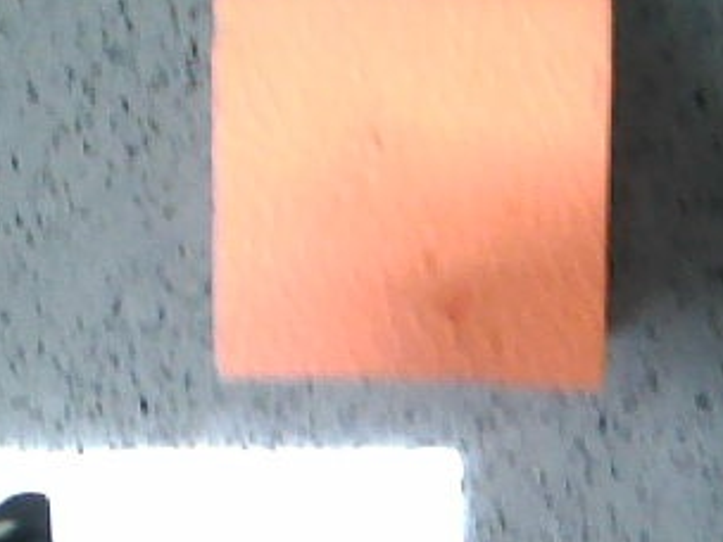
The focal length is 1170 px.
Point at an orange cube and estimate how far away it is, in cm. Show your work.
Position in the image: (410, 122)
Opposite edges: (215, 180), (607, 180)
Size in the image = 607 - 215 = 392 px
Real size ~ 6.0 cm
Depth = focal length * real size / size in the image = 1170 * 6.0 / 392 = 17.9 cm
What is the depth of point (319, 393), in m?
0.241
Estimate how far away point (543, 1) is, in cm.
17.3
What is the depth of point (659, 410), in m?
0.233
